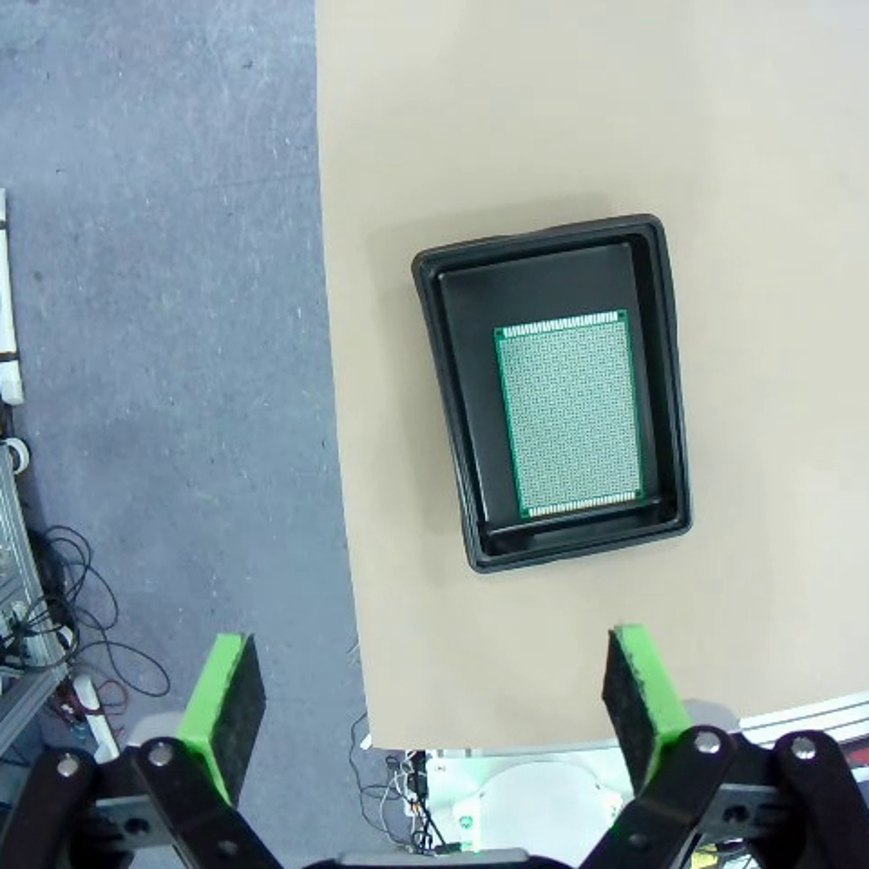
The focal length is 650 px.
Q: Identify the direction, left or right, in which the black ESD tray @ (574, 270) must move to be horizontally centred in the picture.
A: Left
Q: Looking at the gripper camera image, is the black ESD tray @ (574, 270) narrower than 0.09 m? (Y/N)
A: N
